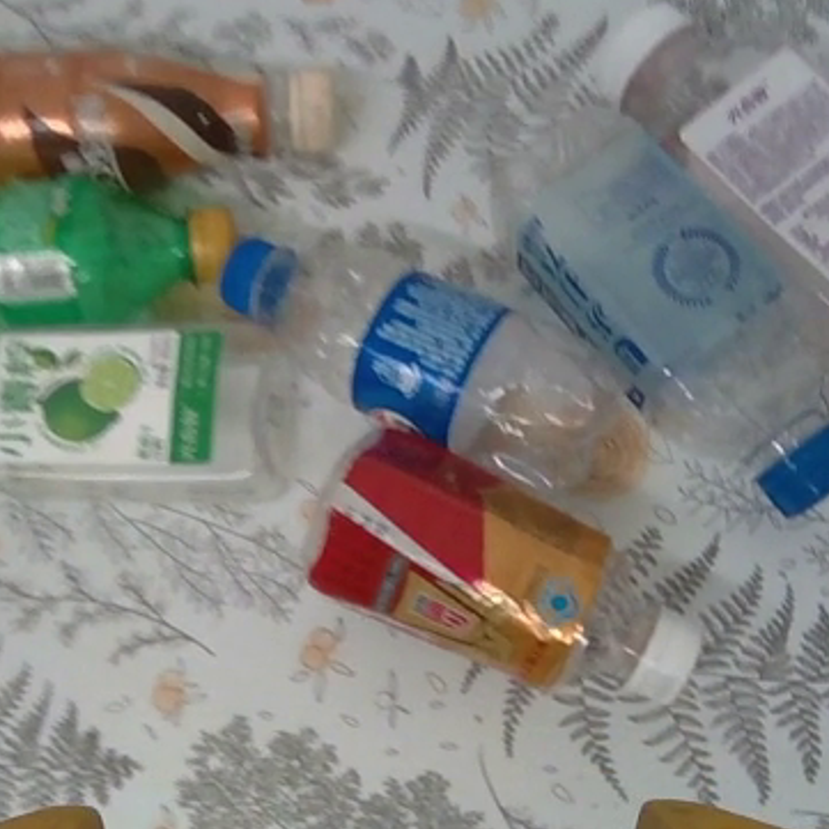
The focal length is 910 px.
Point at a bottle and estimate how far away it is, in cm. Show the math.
Location: (70, 251)
Edge pixels: (25, 183), (36, 325)
Size in pixels = sqrt((36 - 25)**2 + (325 - 183)**2) = 142 px
Physical size ~ 5.5 cm
Depth = focal length * physical size / size in pixels = 910 * 5.5 / 142 = 35.2 cm
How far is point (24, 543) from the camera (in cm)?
38.1
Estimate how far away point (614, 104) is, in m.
0.353
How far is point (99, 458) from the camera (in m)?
0.340
